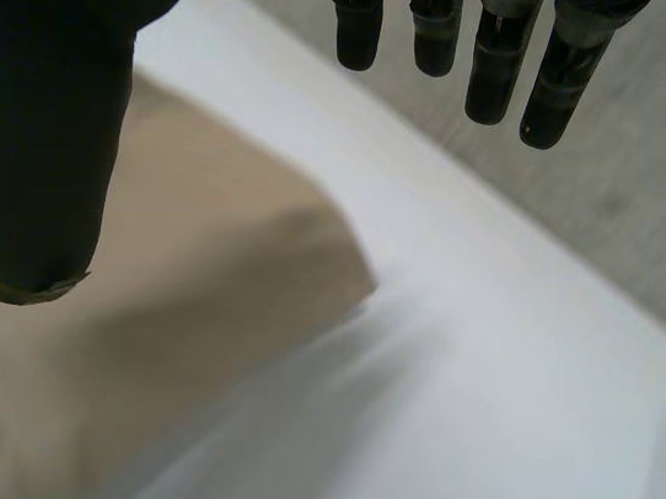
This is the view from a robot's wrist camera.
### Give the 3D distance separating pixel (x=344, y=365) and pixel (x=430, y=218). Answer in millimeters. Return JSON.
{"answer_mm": 233}

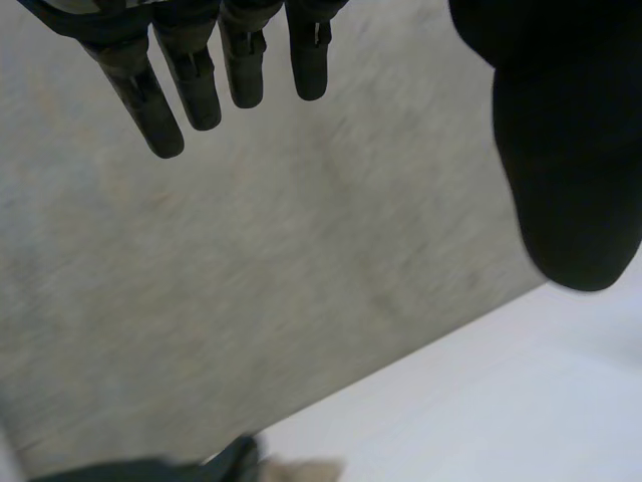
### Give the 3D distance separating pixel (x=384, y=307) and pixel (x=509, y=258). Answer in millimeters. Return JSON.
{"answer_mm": 265}

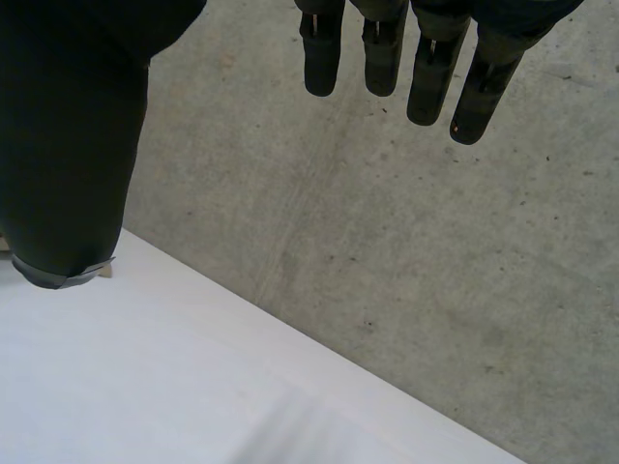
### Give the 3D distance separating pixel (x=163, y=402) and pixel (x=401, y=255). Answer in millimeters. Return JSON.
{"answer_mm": 427}

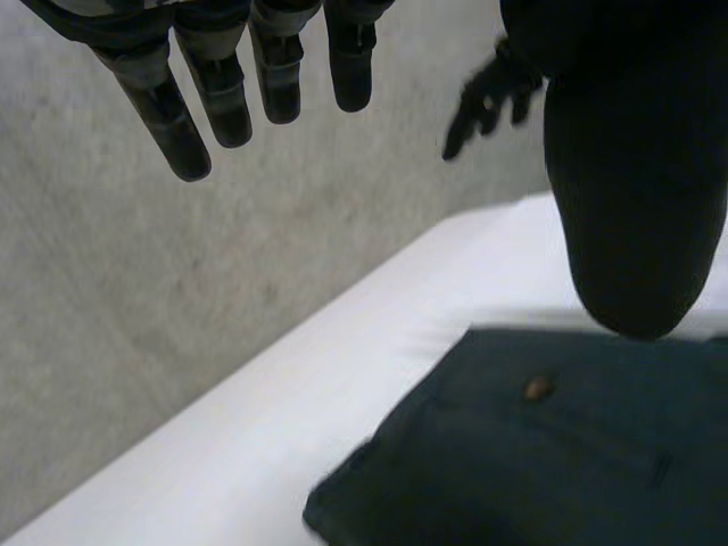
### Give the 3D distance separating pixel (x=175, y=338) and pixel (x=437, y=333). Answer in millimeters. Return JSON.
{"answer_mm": 367}

